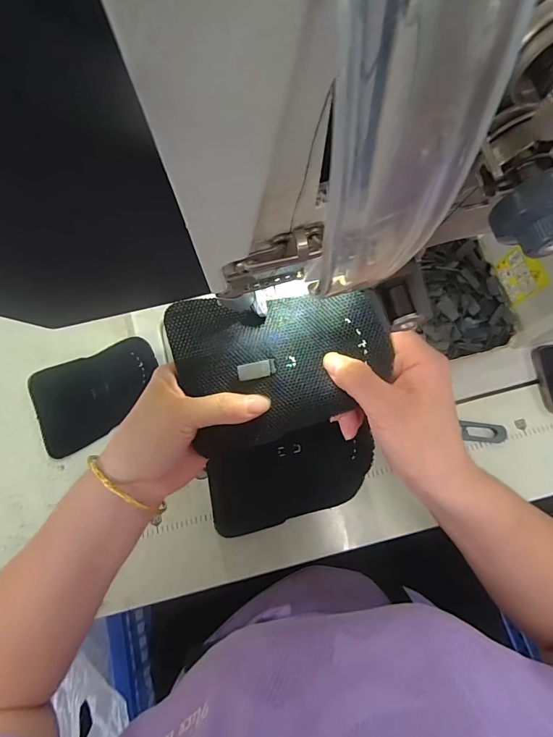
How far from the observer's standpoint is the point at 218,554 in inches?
15.82

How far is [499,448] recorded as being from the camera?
430mm

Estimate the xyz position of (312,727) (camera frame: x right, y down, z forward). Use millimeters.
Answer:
(19, 189, 215)

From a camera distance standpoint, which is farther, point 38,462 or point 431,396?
point 38,462

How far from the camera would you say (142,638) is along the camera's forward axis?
609 mm

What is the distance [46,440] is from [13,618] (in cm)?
21.4

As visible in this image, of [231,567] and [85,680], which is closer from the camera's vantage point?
[231,567]

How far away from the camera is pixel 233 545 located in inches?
15.92

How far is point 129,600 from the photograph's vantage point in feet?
1.29

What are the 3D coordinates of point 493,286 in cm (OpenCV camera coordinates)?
(23.4, -8.9, 44.2)

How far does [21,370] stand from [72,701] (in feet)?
1.21

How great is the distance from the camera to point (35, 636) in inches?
11.07

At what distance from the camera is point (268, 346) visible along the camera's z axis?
28.0cm

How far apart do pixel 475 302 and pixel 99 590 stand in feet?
1.40

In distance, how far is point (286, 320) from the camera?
28.3 centimetres

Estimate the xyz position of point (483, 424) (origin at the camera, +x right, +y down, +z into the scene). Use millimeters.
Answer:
(222, 60, 438)

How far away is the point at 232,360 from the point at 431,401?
0.13 metres

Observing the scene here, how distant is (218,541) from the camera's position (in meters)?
0.41

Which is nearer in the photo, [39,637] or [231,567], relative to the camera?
[39,637]

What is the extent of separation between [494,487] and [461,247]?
28.6cm

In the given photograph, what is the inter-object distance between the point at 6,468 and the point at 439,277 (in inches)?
19.97

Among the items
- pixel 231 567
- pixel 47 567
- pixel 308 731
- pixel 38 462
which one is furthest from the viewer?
pixel 38 462

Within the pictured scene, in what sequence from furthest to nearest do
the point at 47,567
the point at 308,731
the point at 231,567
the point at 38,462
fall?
the point at 38,462
the point at 231,567
the point at 47,567
the point at 308,731
